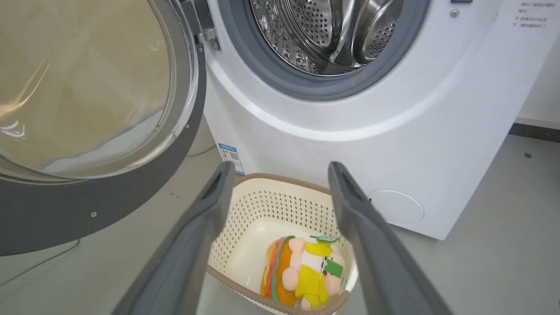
**quick q: the plush toy at 306,272 under 78 cm from the cam?
1) No
2) Yes**
2

**how far away is the plush toy at 306,272 from the laundry basket at 278,199
1) 38.9 cm
2) 18.9 cm
3) 4.5 cm
4) 9.2 cm**
2

**distance from camera to the laundry basket at 278,199?
1) 81.3 cm
2) 56.6 cm
3) 39.4 cm
4) 27.5 cm**
2

**distance from camera to the spot at pixel 310,157?
1) 52.5 cm
2) 9.2 cm
3) 16.5 cm
4) 29.4 cm**
1

**Let me know the depth of the spot at pixel 358,44.
1) 39.2 cm
2) 69.2 cm**
2

**Camera distance of the spot at pixel 457,259?
1) 84.6 cm
2) 49.3 cm
3) 16.8 cm
4) 28.8 cm**
2

**Tell me how far into the scene the spot at pixel 505,117 sits, measured from the camera.
1) 30.1 cm
2) 79.9 cm
3) 49.0 cm**
1

**How long would a straight line from the spot at pixel 469,31 to the spot at pixel 505,117 be?
1) 6.4 cm
2) 3.3 cm
3) 12.4 cm
4) 1.7 cm**
3

